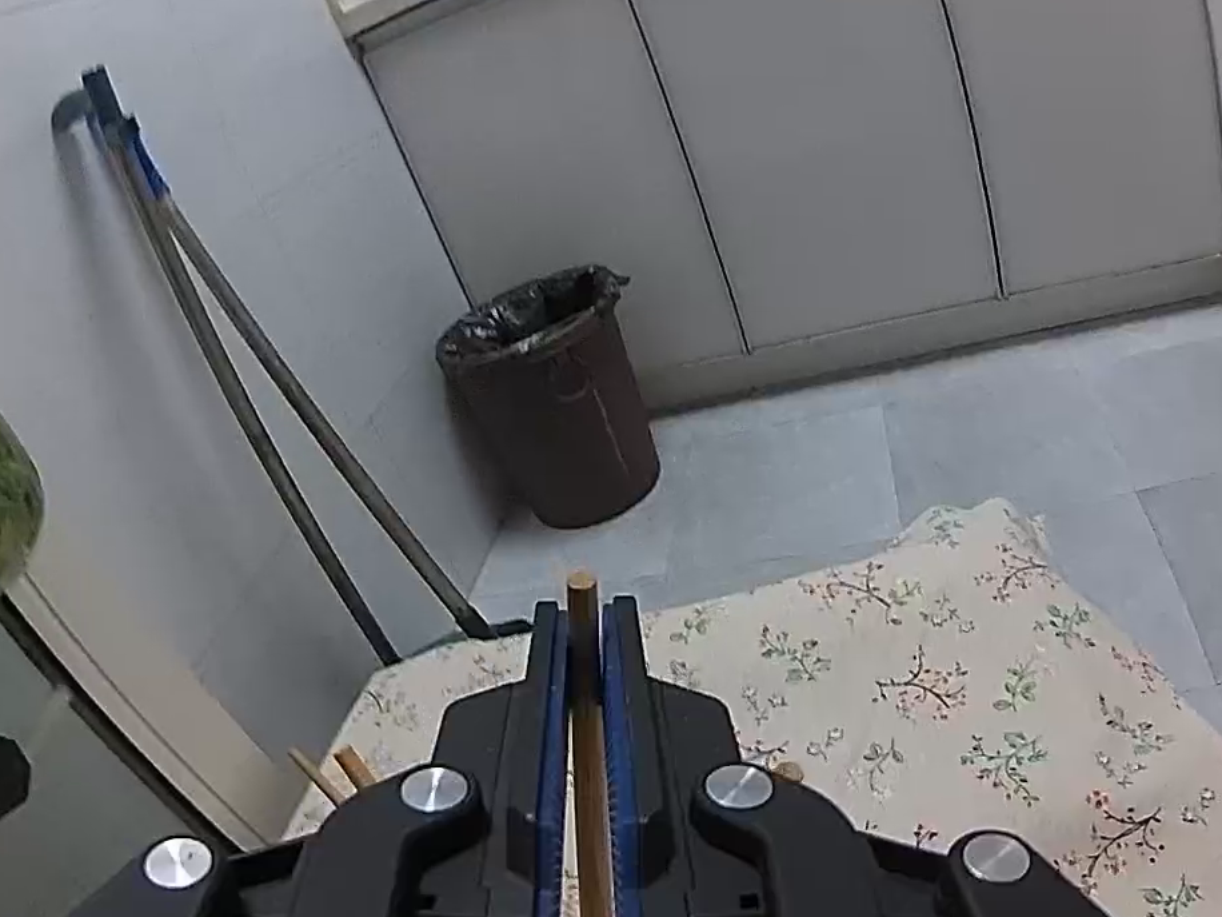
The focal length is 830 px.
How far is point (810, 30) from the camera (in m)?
0.961
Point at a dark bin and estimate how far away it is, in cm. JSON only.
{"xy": [538, 366], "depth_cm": 102.8}
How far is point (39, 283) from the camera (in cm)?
56.6
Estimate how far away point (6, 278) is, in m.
0.531
